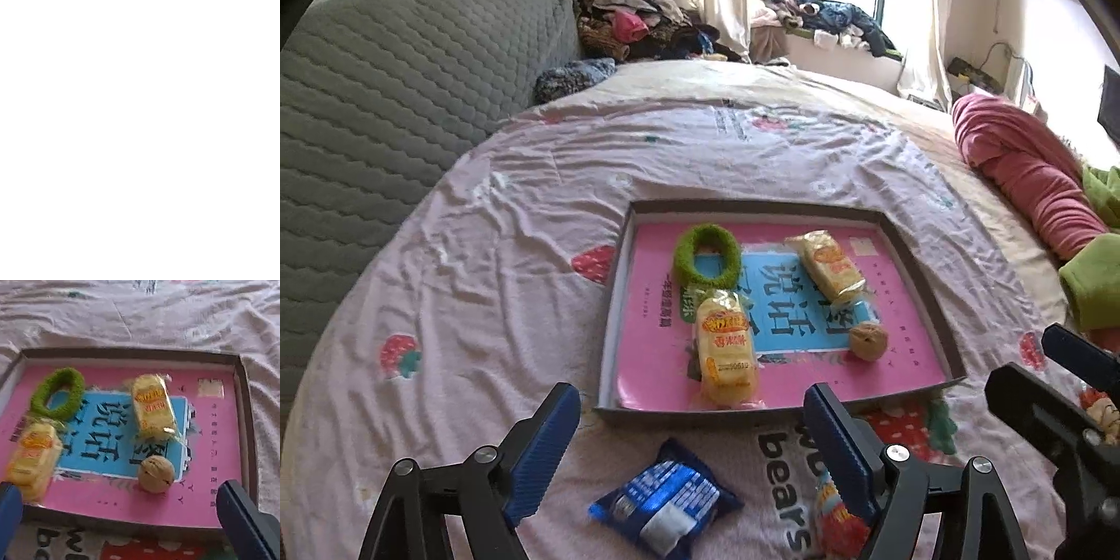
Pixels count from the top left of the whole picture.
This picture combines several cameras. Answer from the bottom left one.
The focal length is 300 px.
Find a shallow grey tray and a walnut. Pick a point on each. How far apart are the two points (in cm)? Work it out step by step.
Shallow grey tray: at (250, 420), depth ≈ 28.4 cm
Walnut: at (156, 475), depth ≈ 25.4 cm
Difference in the image plane ≈ 11.0 cm
Depth difference = 28.4 - 25.4 = 3.0 cm
Straight-line distance = √(difference in the image plane² + depth difference²) = √(11.0² + 3.0²) = 11.4 cm
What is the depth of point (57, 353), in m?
0.41
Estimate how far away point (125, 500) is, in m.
0.27
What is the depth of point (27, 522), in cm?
26.3
